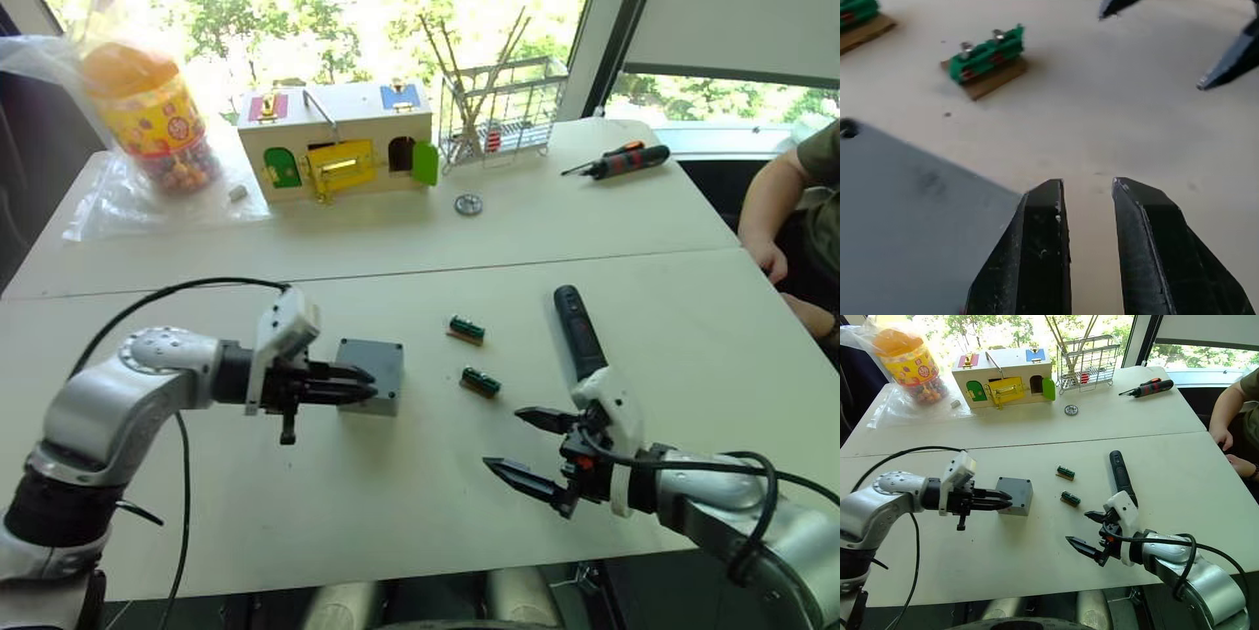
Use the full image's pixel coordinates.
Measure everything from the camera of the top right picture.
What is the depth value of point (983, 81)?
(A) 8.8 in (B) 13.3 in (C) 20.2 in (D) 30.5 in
A
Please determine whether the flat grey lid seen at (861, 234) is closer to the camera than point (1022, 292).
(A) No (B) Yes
A
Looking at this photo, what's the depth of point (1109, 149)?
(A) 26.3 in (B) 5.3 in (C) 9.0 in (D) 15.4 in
C
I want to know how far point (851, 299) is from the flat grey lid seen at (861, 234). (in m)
0.017 m.
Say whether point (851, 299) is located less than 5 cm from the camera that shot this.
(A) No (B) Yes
A
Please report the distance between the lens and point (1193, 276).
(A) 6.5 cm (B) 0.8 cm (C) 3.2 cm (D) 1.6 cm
A
